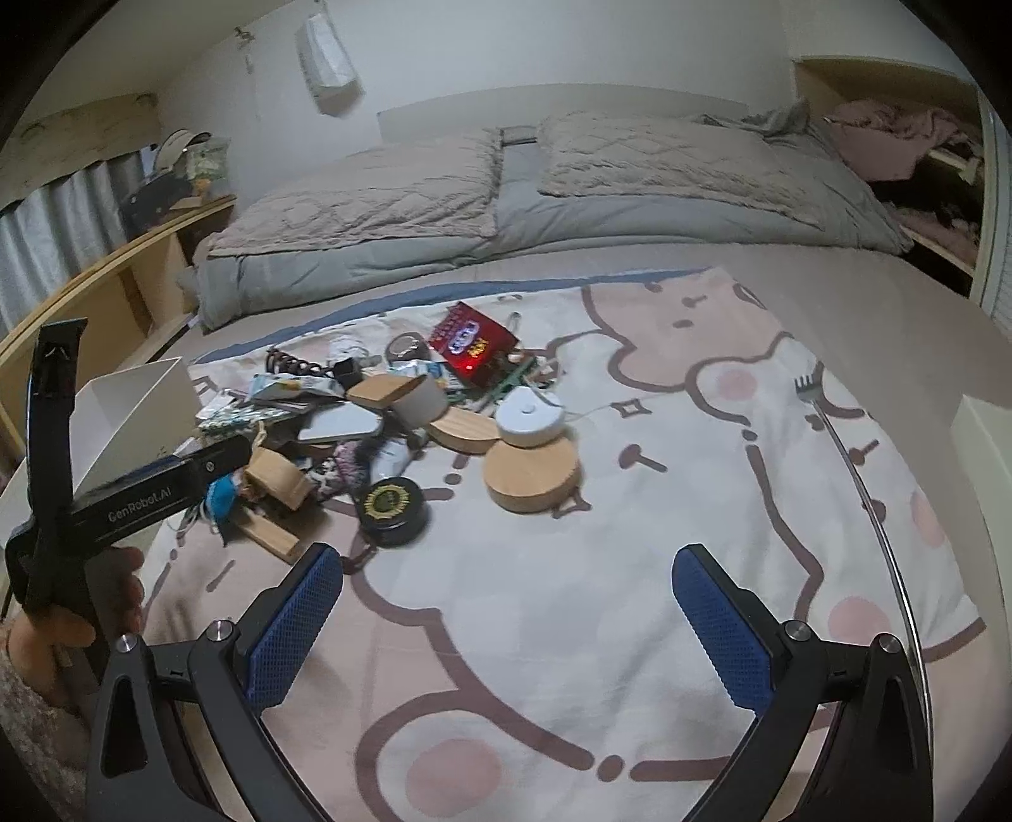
In the image, going from the red box at pixel x=472, y=343 to the wooden disc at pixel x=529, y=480, is the direction up or down? -> down
Does the wooden disc come in wider than 100 millimetres? -> no
Would the gripper, opening to 80 millimetres, be wide enough for the red box at pixel x=472, y=343? -> yes
